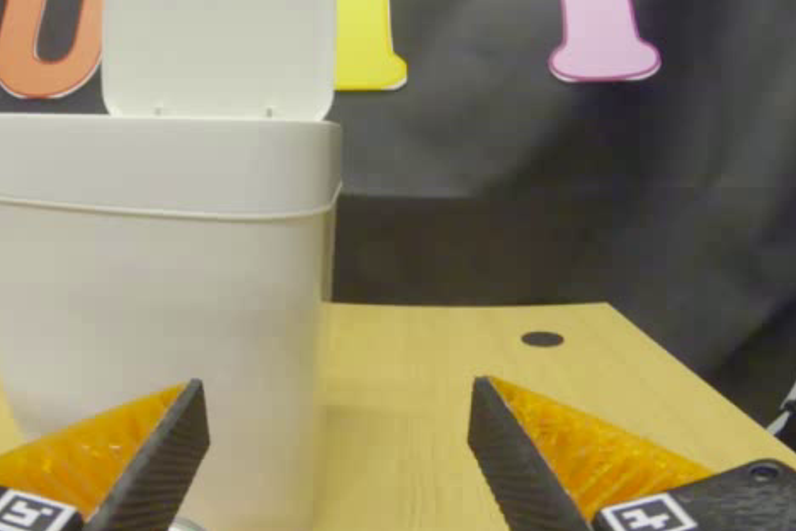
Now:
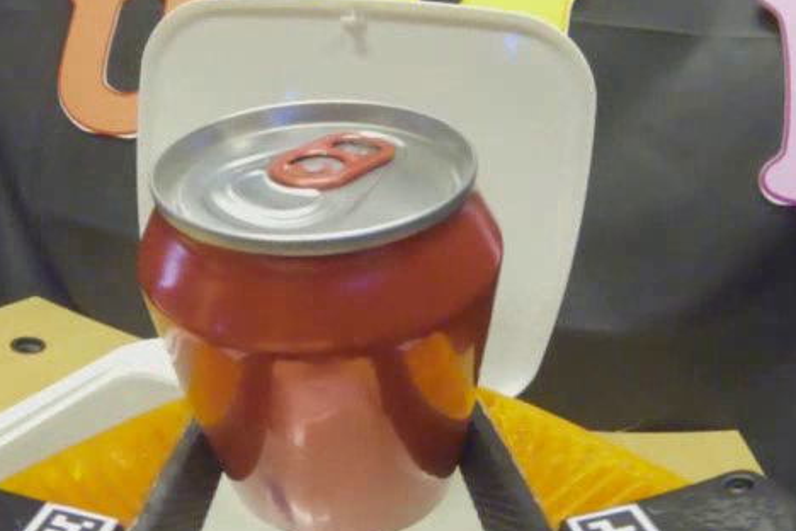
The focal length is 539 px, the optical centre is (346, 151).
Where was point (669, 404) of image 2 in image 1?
[528, 265]
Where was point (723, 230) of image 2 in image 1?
[528, 106]
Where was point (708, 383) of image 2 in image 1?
[557, 242]
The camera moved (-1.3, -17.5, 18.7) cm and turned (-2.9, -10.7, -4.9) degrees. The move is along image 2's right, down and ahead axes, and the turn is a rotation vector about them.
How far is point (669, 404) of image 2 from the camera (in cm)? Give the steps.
Same point in image 1: (528, 265)
Lens distortion: too large to triangulate
Depth ≈ 51.7 cm
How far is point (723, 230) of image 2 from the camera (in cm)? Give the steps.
Same point in image 1: (528, 106)
Lens distortion: too large to triangulate
Depth ≈ 47.9 cm
